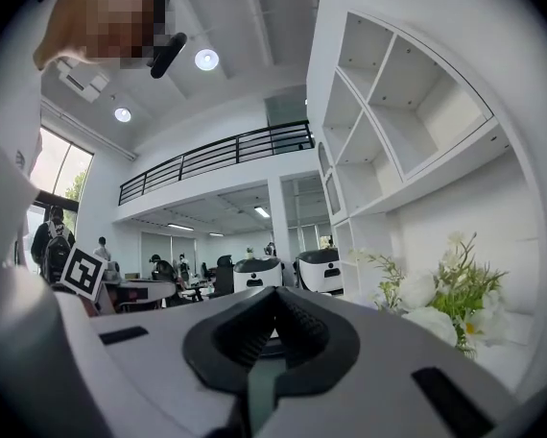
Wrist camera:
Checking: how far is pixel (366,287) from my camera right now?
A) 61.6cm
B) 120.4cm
A)
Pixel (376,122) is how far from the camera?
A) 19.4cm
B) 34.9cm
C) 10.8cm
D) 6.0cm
B)
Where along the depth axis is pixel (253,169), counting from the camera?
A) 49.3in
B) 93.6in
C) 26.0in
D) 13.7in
B)
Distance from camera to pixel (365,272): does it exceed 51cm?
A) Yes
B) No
A)
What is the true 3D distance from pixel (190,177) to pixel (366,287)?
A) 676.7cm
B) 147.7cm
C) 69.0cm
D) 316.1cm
D)
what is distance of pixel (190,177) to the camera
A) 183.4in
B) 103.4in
B)
